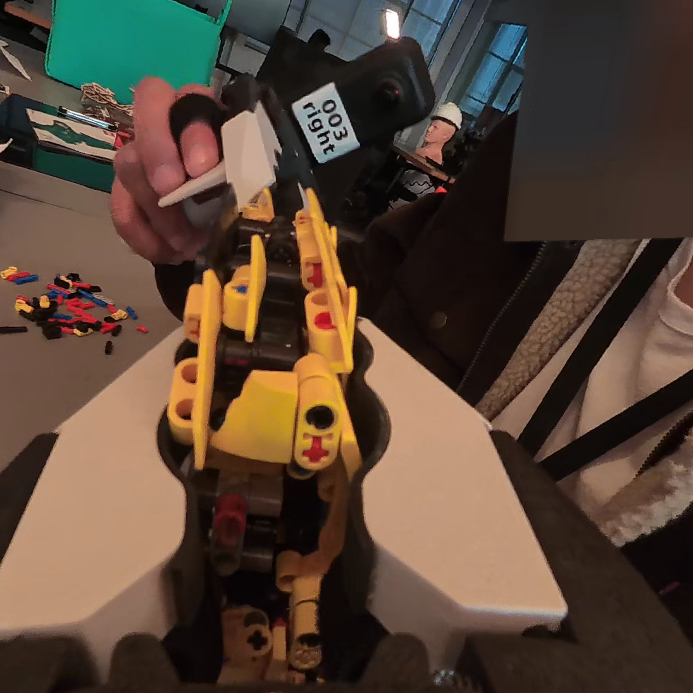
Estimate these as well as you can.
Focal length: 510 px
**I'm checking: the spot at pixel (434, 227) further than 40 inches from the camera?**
No.

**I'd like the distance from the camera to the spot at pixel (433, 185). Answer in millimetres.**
The camera is 3877 millimetres from the spot at pixel (433, 185).

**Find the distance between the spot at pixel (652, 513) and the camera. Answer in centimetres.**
Around 25.5 centimetres.

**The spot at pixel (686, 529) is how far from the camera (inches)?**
Maybe 10.1 inches.

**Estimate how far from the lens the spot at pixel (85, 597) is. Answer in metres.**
The spot at pixel (85, 597) sits about 0.060 metres away.

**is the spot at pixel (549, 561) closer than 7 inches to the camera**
Yes.

